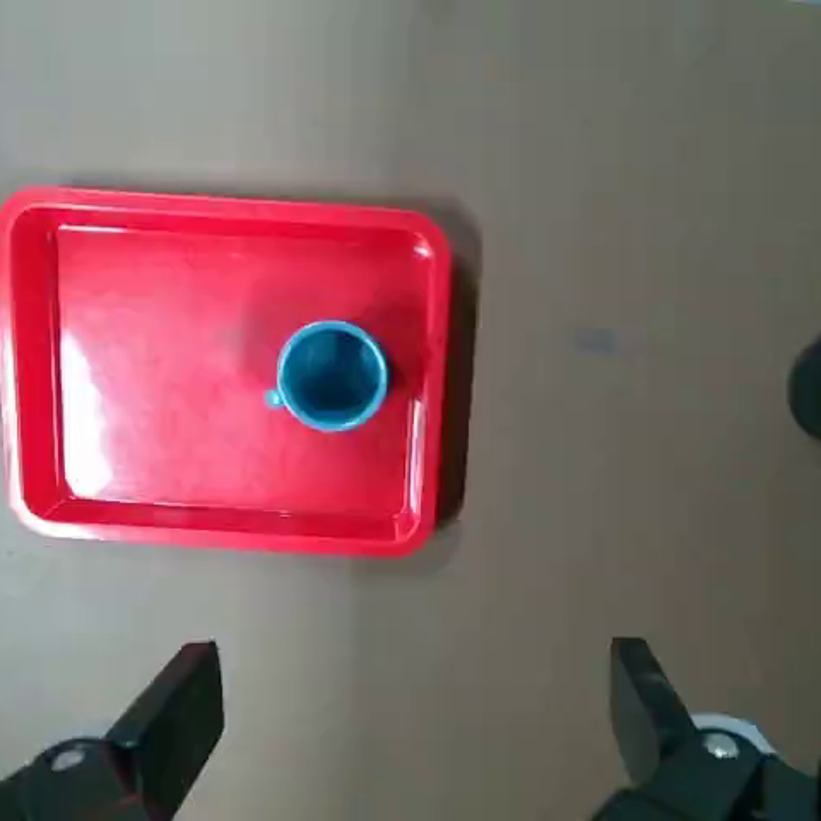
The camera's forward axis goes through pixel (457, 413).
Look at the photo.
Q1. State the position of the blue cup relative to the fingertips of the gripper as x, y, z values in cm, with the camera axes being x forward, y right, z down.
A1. [36.3, -9.0, -9.0]

